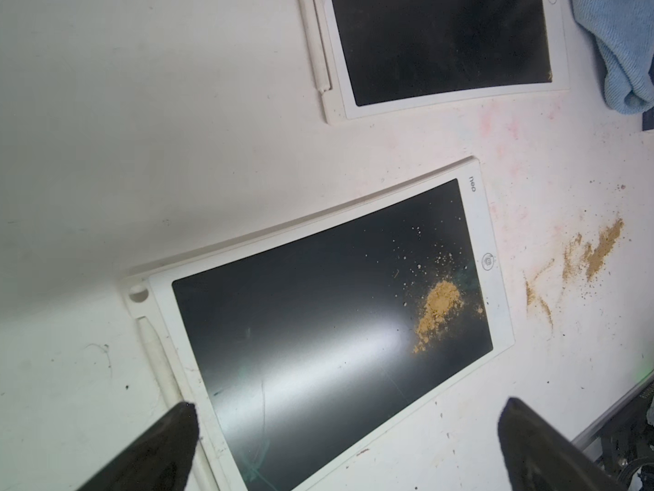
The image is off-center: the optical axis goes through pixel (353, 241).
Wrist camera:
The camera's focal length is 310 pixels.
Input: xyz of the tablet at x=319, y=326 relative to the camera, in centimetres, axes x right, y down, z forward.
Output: (-1.9, 5.2, 20.1)
